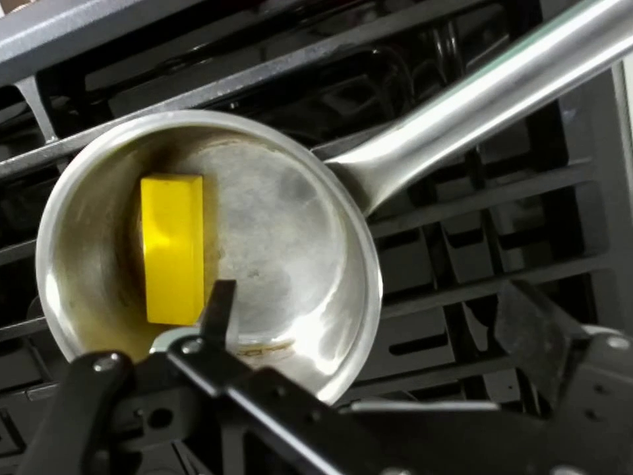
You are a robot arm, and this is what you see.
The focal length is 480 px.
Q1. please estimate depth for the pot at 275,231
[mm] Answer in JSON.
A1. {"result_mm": 281}

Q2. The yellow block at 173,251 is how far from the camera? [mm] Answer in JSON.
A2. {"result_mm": 256}

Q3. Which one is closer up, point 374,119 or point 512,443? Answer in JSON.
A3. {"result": "point 512,443"}

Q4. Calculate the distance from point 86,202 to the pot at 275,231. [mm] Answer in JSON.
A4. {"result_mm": 105}

